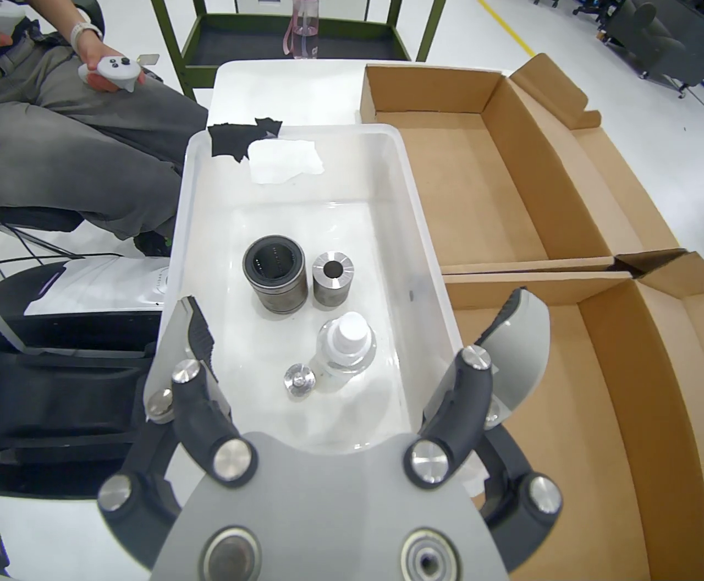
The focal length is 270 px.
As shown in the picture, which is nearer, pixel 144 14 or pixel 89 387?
pixel 89 387

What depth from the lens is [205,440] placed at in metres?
0.066

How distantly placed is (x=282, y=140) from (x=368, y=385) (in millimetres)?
250

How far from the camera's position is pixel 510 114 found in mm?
365

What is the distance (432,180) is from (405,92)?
0.151 m

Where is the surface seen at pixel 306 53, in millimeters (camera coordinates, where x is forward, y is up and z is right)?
(777, 696, -113)

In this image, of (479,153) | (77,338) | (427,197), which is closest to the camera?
(427,197)

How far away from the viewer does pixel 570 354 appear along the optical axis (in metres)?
0.270

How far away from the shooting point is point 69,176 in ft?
1.342

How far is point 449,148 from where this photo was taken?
0.385 meters

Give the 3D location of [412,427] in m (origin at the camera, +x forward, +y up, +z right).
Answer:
(0.237, -0.135, 0.063)

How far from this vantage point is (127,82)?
0.443m

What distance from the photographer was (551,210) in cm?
31.1

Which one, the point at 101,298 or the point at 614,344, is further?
the point at 101,298

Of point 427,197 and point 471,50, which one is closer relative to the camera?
point 427,197

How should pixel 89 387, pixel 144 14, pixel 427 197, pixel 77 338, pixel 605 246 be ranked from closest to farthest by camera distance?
pixel 605 246 → pixel 427 197 → pixel 89 387 → pixel 77 338 → pixel 144 14

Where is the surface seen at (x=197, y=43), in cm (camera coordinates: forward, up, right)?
(78.4, 75.5, -46.3)

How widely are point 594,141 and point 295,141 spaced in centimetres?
55.2

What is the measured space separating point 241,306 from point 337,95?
0.381 metres

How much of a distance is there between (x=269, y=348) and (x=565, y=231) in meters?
0.358

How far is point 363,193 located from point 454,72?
0.240 m

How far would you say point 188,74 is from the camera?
67.0 centimetres

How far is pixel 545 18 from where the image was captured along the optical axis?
236.2cm
